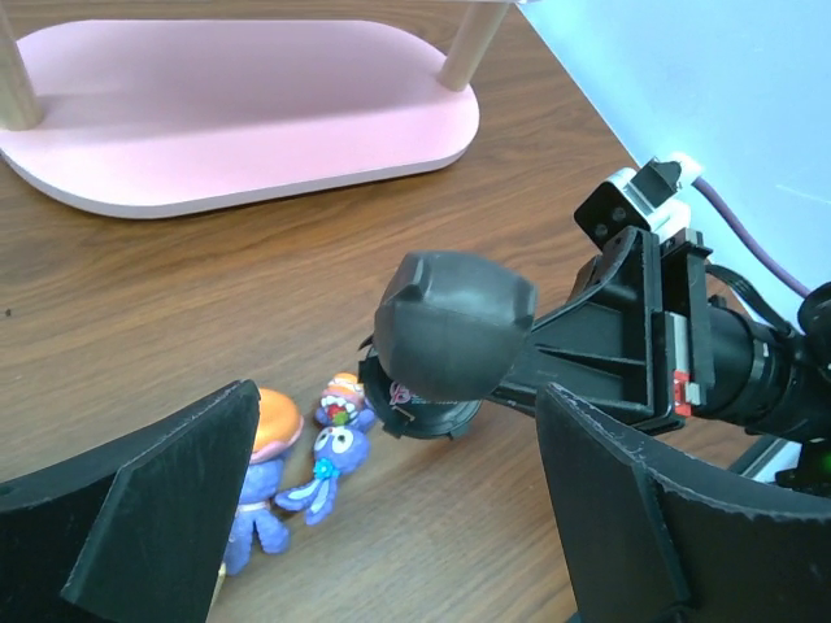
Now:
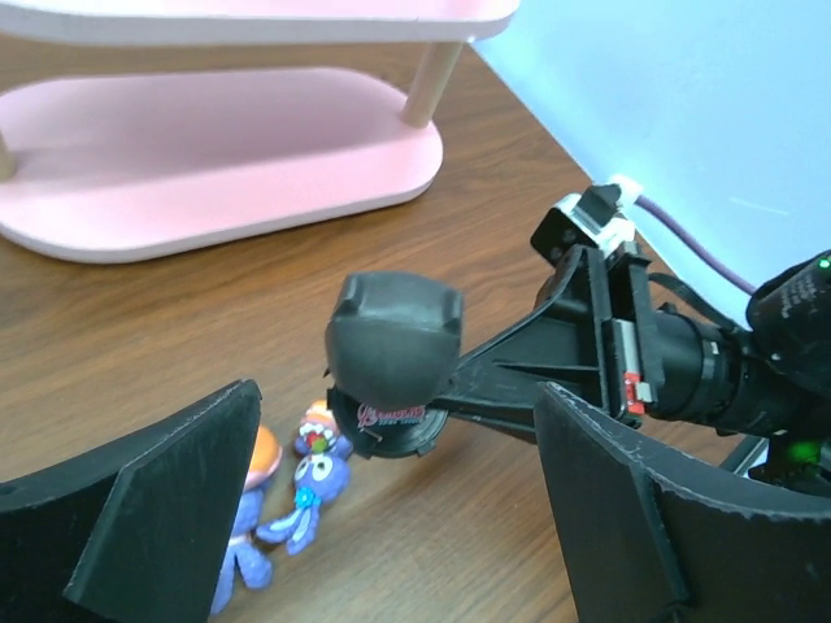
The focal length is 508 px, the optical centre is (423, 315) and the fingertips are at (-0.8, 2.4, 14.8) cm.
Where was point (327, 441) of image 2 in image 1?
[349, 414]
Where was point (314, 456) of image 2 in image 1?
[335, 428]
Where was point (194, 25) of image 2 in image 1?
out of view
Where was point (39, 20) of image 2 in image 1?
out of view
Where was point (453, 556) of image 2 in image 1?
[466, 533]
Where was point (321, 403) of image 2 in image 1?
[347, 375]
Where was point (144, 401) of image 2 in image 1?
[169, 361]
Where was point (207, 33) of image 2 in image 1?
out of view
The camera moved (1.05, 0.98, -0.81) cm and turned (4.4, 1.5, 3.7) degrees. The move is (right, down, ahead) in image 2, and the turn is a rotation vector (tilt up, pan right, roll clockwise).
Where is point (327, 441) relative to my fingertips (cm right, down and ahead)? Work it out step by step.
Match in image 1: (349, 414)
Lens distortion: small
With the camera's turn undone = (349, 414) rotated by (-4.4, -1.5, -3.7) degrees = (342, 461)
Disparity in y = 461 - 441 = 20 px
Pixels from centre = 461 - 315 = 146 px
Depth = (focal length × move down - pixels from centre × move ahead) / disparity = (508 × 0.98 - 146 × (-0.81)) / 20 = (497.84 - (-118.26)) / 20 = 616.1 / 20 = 30.8 cm
Right of the camera = (x - centre x) × depth / focal length = (327 - 423) × 30.8 / 508 = -5.8 cm
Down from the camera = (y - centre y) × depth / focal length = (441 - 315) × 30.8 / 508 = 7.6 cm
From the fingertips = (right, down, depth) - fingertips = (-5.8, 7.6, 30.8) - (-0.8, 2.4, 14.8) = (-5.0, 5.2, 16.0) cm
Between the fingers? no
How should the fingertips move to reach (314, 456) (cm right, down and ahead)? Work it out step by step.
Match in image 1: (335, 428)
Lens distortion: small
With the camera's turn undone = (335, 428) rotated by (-4.4, -1.5, -3.7) degrees = (328, 476)
Disparity in y = 476 - 456 = 20 px
Pixels from centre = 476 - 315 = 161 px
Depth = (focal length × move down - pixels from centre × move ahead) / disparity = (508 × 0.98 - 161 × (-0.81)) / 20 = (497.84 - (-130.41)) / 20 = 628.25 / 20 = 31.4 cm
Right of the camera = (x - centre x) × depth / focal length = (314 - 423) × 31.4 / 508 = -6.7 cm
Down from the camera = (y - centre y) × depth / focal length = (456 - 315) × 31.4 / 508 = 8.7 cm
From the fingertips = (right, down, depth) - fingertips = (-6.7, 8.7, 31.4) - (-0.8, 2.4, 14.8) = (-5.9, 6.3, 16.6) cm
Between the fingers? no
